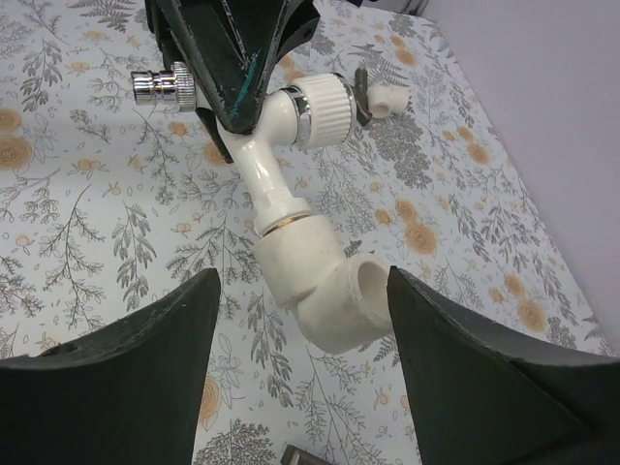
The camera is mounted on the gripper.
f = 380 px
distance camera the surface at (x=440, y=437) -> Approx. 9.4 centimetres
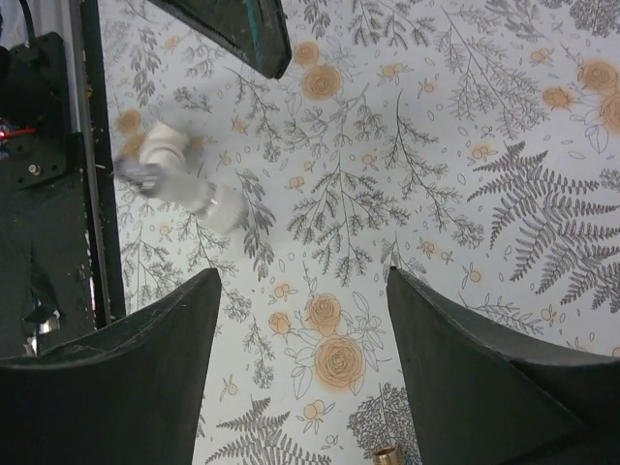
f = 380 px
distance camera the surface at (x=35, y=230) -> Approx. 38.4 centimetres
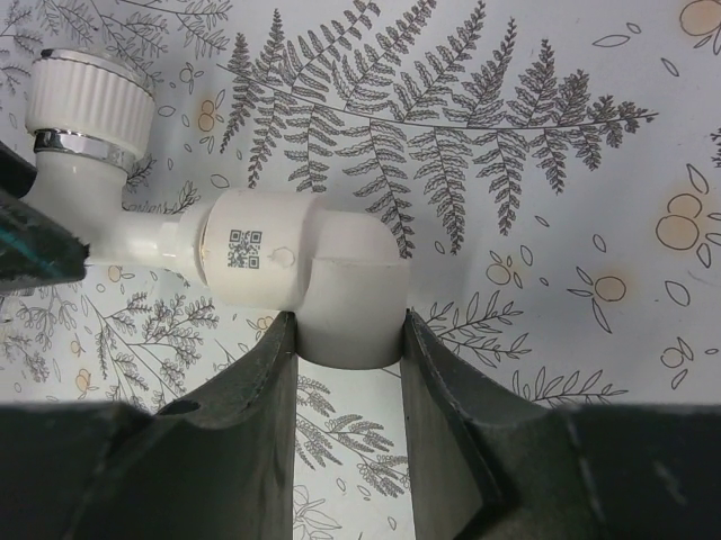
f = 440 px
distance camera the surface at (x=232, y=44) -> Approx. 18.4 centimetres
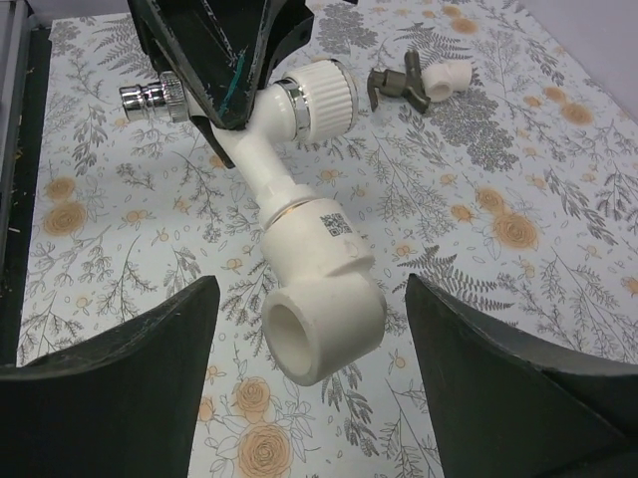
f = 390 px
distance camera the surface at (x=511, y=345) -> Approx. 8.3 centimetres
